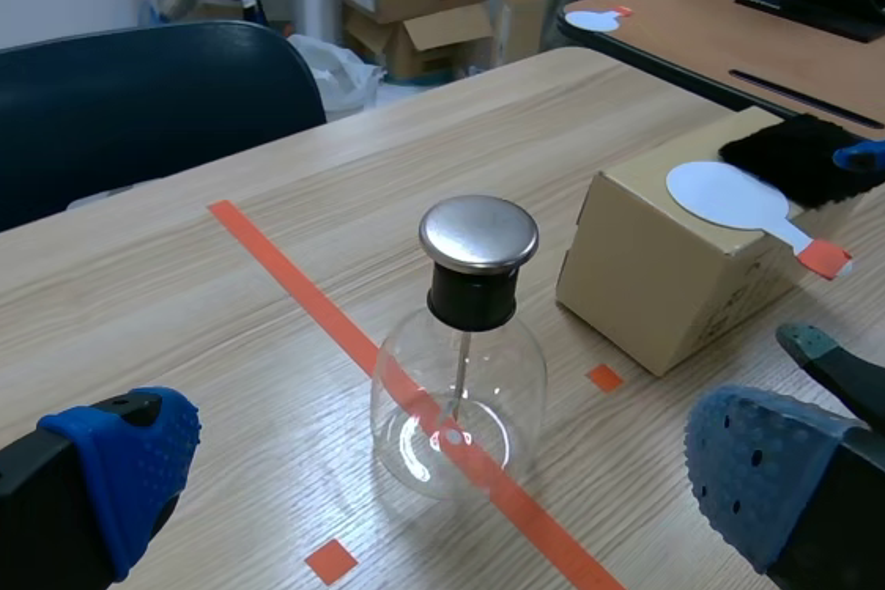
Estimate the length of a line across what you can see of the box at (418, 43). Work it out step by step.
Real size ≈ 44.5 cm
Edge pixels: (352, 47), (478, 40)
Apparent size = √((478 - 352)² + (47 - 40)²) = 126 px
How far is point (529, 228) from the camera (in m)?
0.253
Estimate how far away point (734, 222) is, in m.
0.346
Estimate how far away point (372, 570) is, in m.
0.318
